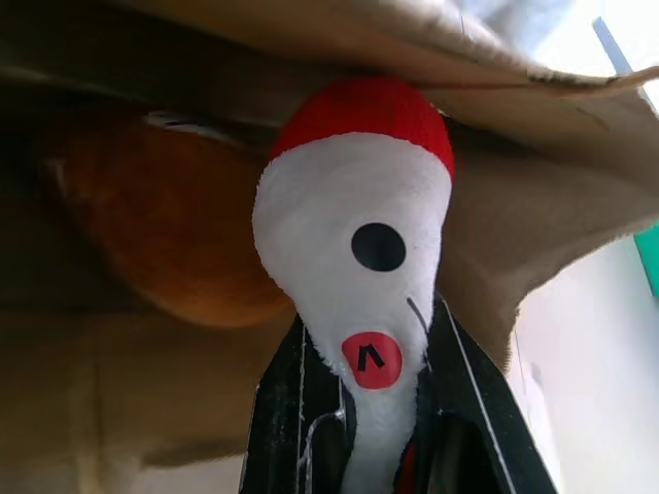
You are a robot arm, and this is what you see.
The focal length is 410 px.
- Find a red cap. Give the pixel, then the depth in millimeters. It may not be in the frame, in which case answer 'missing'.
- (368, 109), 75 millimeters
